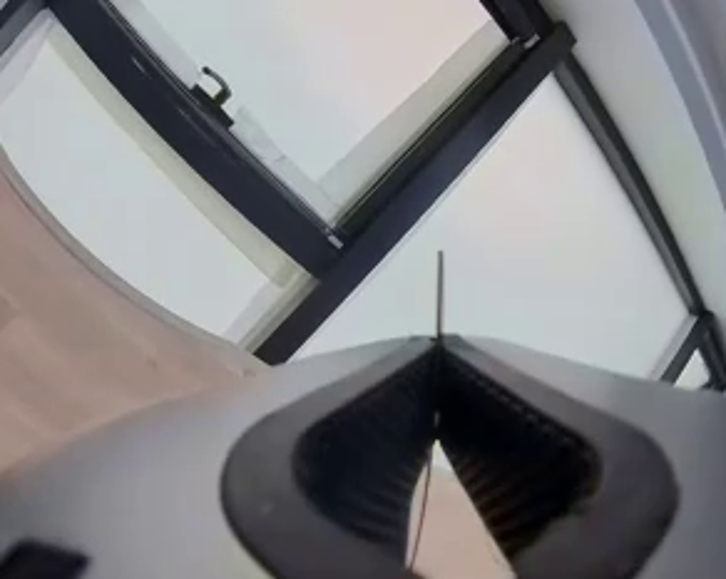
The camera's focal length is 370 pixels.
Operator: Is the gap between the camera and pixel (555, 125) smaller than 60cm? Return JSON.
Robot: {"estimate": false}
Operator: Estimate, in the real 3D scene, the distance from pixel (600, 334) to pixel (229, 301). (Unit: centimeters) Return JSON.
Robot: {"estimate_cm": 124.2}
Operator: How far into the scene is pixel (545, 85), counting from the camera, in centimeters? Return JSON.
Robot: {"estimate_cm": 85.9}
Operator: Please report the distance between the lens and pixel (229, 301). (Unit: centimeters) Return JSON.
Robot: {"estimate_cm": 87.0}
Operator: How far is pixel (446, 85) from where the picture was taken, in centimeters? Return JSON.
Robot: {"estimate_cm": 79.5}
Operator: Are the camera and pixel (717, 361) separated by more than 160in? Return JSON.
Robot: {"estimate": false}
